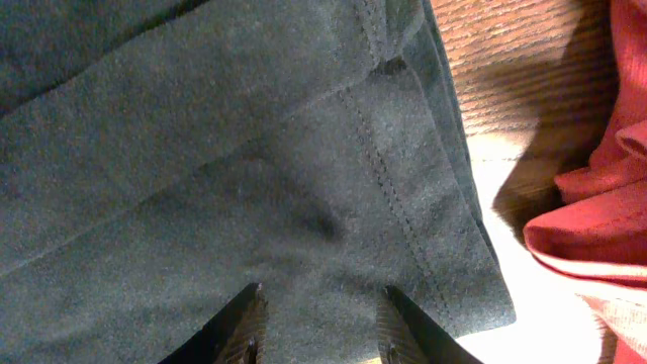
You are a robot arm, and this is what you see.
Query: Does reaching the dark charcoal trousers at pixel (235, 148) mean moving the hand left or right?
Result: Left.
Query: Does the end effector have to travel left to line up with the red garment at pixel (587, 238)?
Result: No.
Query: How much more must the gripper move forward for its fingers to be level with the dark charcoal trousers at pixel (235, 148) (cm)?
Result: ~4.2 cm.
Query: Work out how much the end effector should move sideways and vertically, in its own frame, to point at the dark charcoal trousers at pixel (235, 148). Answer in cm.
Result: 3.1 cm left; 3.2 cm up.
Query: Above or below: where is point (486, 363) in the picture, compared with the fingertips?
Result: Below.
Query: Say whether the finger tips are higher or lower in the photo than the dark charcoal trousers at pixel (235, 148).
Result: Lower.
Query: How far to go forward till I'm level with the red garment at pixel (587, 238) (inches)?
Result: ~0.6 in.
